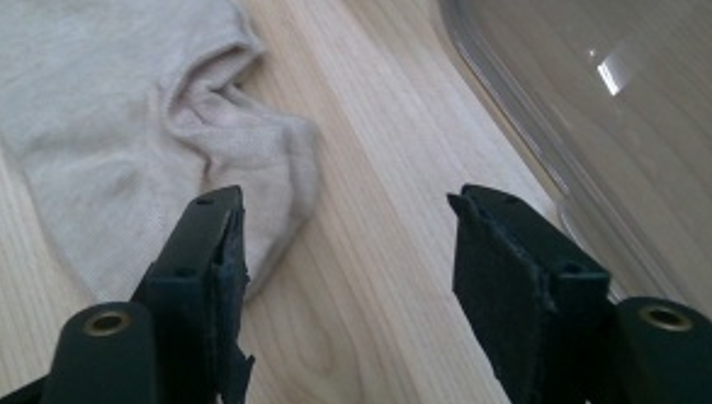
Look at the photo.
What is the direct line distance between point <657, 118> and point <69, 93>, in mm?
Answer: 198 millimeters.
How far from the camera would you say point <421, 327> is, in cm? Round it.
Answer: 16 centimeters.
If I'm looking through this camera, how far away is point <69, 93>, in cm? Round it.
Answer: 17 centimeters.
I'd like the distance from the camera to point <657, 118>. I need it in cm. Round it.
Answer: 18 centimeters.
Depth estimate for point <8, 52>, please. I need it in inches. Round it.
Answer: 7 inches.
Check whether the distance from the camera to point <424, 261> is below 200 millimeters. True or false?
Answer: True.
